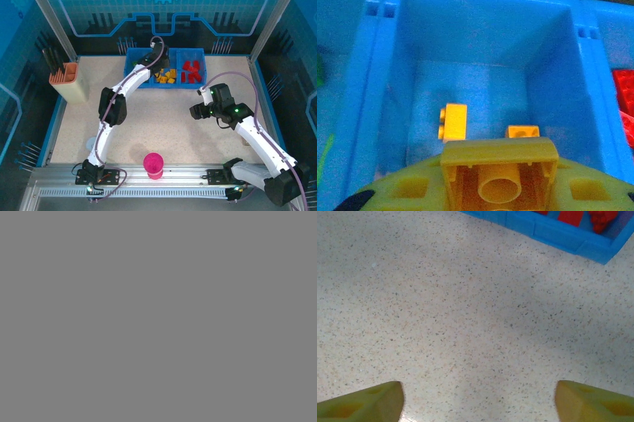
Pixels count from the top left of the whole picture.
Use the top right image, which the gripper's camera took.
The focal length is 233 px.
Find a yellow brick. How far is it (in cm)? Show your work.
Location: (499, 177)
Edge pixels: (444, 180), (553, 180)
Apparent span = 553 - 444 = 109 px
Actual span ≈ 3.1 cm
Depth = focal length × actual span / apparent span = 233 × 3.1 / 109 = 6.6 cm
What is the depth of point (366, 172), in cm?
11.2
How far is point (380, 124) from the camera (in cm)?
12.3
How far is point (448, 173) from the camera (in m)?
0.06
